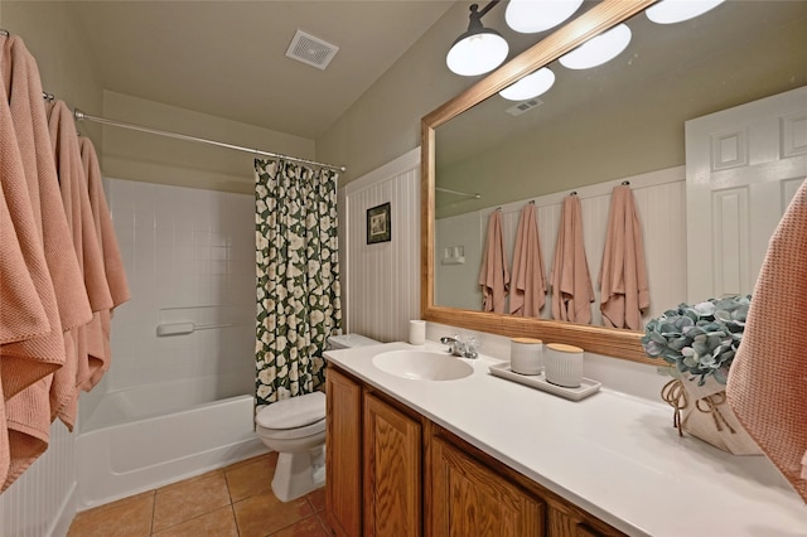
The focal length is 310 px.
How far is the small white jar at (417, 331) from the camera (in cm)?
150.3
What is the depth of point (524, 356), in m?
0.992
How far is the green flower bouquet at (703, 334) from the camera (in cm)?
58.9
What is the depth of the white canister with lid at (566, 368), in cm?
88.4
